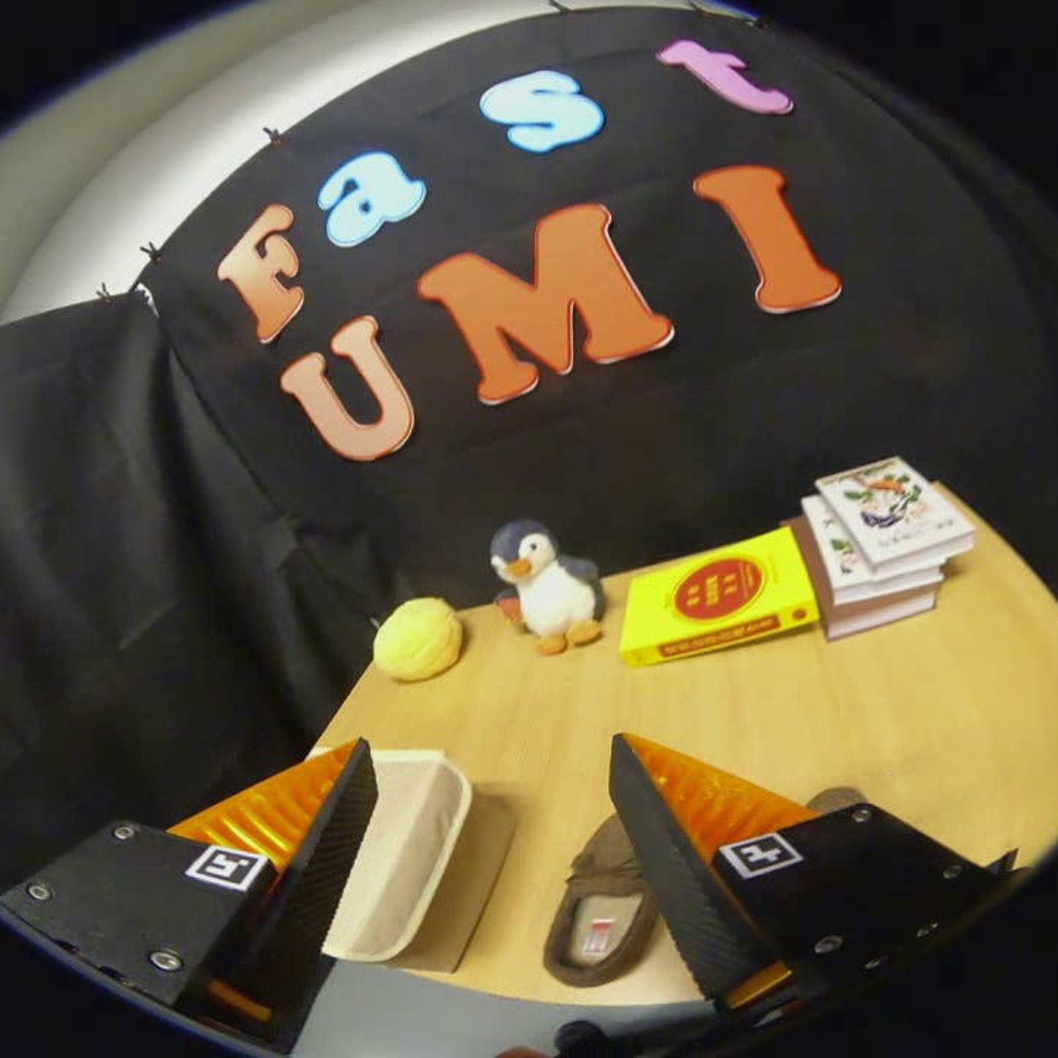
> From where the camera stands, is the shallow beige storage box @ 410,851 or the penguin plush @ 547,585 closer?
Going with the shallow beige storage box.
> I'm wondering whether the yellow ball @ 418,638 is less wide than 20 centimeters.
yes
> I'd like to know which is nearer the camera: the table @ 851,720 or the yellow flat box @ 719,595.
The table.
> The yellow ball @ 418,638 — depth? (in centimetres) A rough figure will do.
Somewhere near 81 centimeters.
